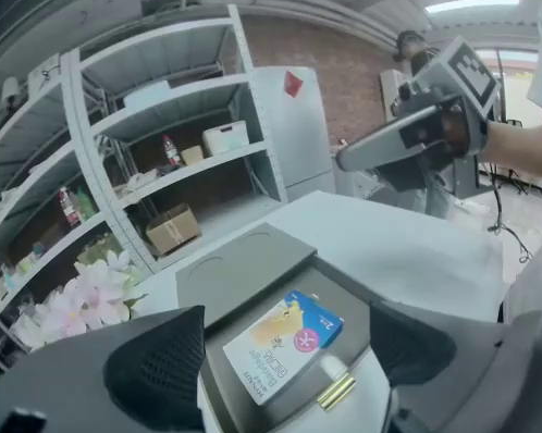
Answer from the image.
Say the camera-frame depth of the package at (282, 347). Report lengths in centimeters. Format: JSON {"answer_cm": 15.9}
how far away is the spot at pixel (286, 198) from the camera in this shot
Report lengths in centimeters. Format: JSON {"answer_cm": 114.4}
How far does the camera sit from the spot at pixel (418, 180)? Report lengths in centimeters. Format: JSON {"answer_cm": 15.0}
